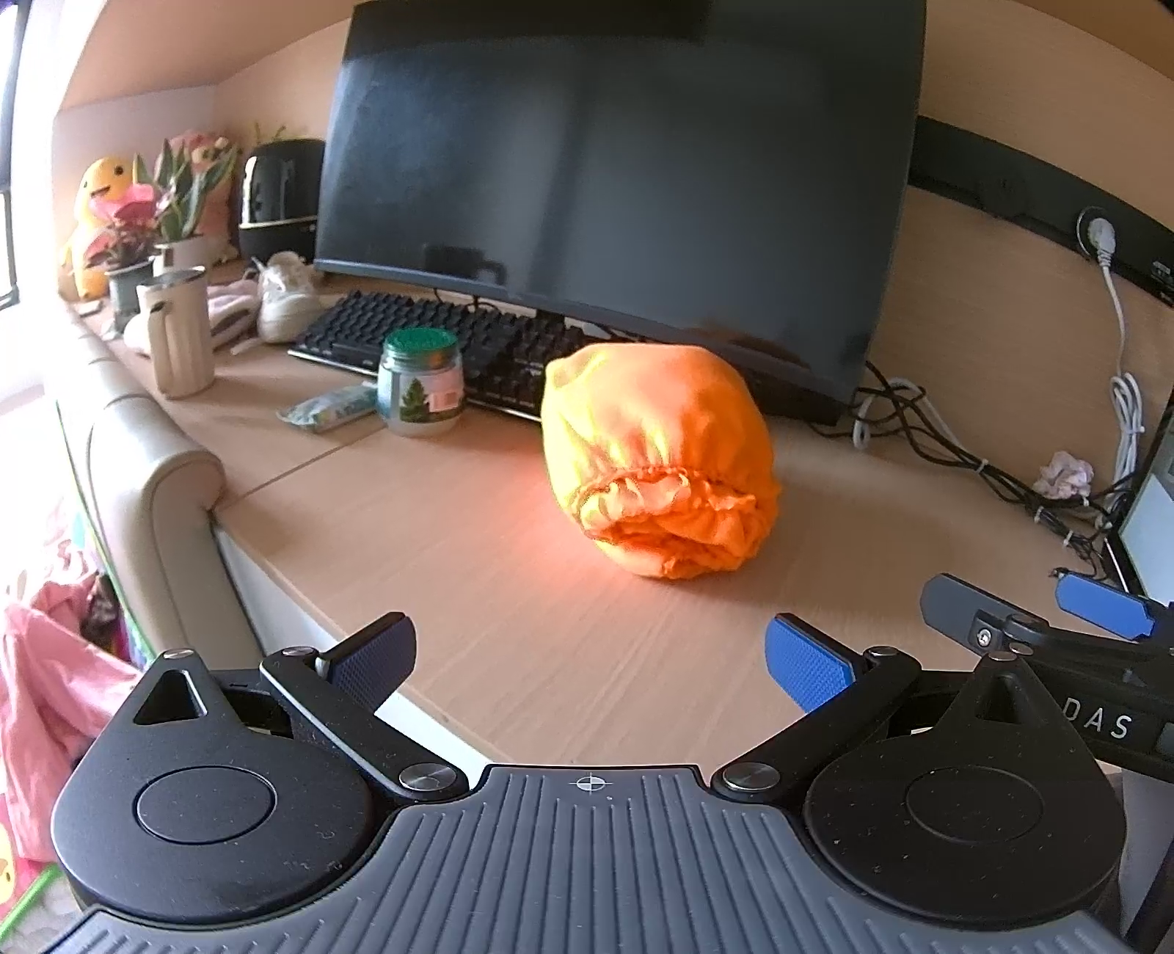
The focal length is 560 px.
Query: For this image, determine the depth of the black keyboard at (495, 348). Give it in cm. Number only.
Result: 55.4
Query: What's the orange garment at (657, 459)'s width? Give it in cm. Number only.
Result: 15.6
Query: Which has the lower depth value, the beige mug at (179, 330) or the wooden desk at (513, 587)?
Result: wooden desk
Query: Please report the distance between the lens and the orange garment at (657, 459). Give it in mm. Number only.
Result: 331
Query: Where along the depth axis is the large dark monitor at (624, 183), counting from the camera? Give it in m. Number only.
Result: 0.453
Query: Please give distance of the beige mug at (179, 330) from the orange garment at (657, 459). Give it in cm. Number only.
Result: 51.6
